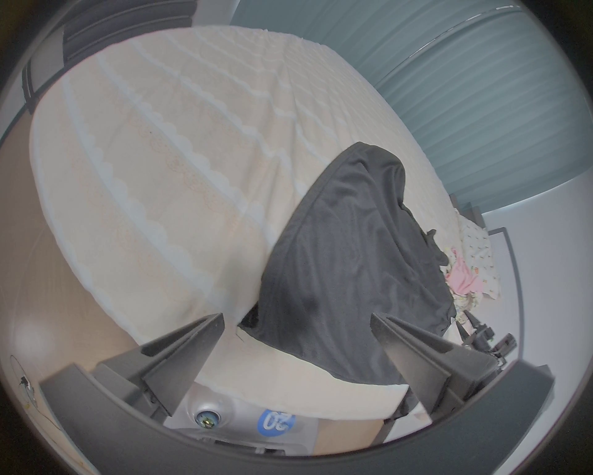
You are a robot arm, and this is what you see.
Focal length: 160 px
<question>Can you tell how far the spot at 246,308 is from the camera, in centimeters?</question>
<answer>12.8 centimeters</answer>
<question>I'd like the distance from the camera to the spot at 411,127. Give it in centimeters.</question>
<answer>104.5 centimeters</answer>
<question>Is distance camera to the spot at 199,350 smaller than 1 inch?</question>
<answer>no</answer>
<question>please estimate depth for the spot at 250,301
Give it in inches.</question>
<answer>5.2 inches</answer>
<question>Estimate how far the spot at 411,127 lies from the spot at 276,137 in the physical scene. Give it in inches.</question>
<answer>62.3 inches</answer>
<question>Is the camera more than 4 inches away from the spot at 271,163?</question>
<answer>yes</answer>
